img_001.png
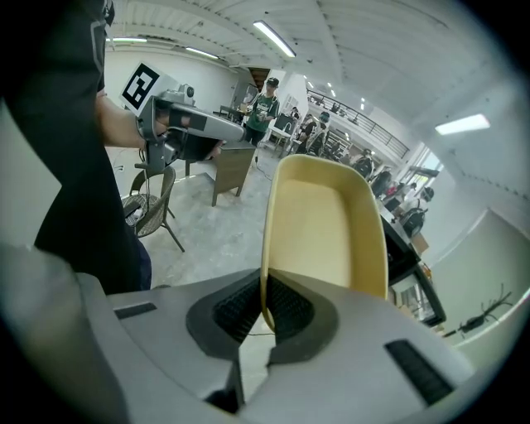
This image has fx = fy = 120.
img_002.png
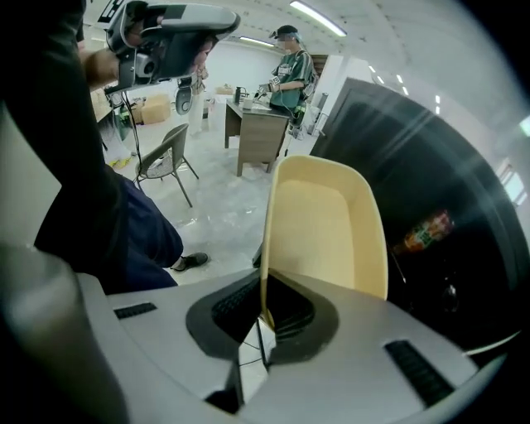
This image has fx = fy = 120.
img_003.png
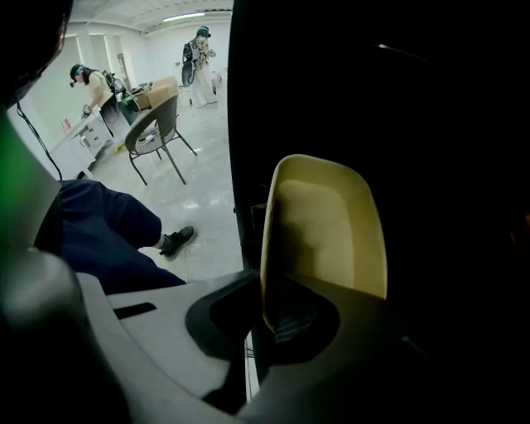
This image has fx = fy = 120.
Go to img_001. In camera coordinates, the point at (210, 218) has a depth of 1.3m.
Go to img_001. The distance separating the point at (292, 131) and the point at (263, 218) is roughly 3.1m.
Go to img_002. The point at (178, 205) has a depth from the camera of 1.0m.
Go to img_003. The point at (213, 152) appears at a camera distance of 1.2m.
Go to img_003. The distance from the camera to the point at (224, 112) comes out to 1.7m.
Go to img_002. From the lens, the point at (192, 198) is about 1.1m away.
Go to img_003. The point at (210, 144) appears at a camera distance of 1.3m.
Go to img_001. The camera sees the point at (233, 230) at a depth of 1.3m.
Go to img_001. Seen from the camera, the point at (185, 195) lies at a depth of 1.4m.
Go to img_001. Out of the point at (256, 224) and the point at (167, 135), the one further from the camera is the point at (256, 224).
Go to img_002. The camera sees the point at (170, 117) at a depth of 2.3m.
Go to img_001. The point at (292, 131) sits 3.3m from the camera.
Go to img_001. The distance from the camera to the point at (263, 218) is 1.6m.
